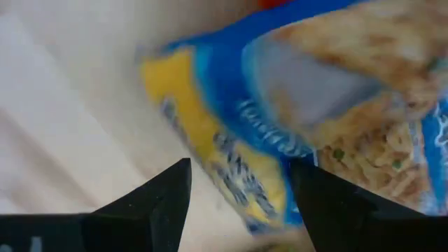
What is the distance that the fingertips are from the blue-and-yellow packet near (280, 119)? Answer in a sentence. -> The straight-line distance between the gripper tips and the blue-and-yellow packet near (280, 119) is 2.8cm.
